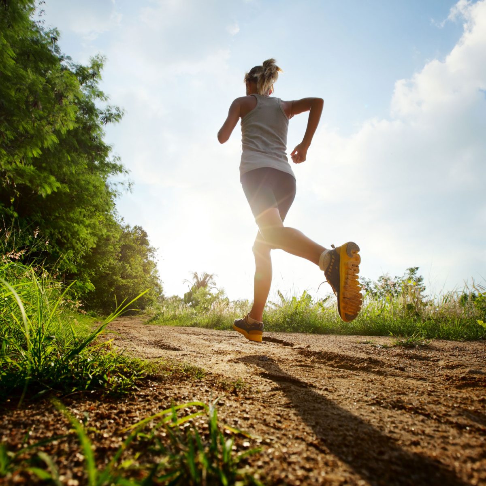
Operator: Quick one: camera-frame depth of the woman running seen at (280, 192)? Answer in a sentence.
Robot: Measured from the camera, the woman running seen at (280, 192) is 1.72 metres away.
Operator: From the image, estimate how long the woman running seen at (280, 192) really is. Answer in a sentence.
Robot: Taking its longest dimension, the woman running seen at (280, 192) measures about 1.45 metres.
